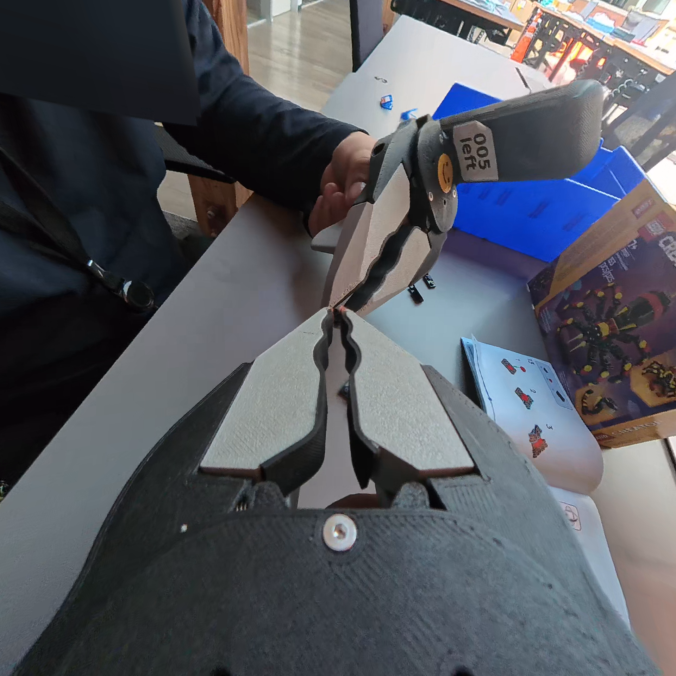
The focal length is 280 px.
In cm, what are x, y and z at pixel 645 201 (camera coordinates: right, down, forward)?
(26.9, -11.9, 24.8)

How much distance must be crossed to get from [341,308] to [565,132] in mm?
153

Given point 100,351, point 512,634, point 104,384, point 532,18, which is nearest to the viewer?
point 512,634

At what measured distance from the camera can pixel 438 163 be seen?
0.197 m

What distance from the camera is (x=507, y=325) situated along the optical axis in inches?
12.54

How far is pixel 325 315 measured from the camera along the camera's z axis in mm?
124

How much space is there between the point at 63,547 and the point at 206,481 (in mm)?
165

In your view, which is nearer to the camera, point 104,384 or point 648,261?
point 104,384

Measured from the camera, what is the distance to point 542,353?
30.8 cm

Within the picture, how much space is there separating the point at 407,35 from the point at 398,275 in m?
1.471

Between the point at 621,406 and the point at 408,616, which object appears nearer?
the point at 408,616

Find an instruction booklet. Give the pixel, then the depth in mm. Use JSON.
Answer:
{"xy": [530, 410], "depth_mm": 238}

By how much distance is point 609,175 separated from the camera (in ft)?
1.423

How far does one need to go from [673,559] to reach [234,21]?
1.268 meters

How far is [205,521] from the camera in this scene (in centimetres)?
5.4

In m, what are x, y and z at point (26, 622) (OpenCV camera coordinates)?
(-0.146, 0.134, 0.133)

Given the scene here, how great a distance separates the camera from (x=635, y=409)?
214mm

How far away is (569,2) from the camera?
4190mm
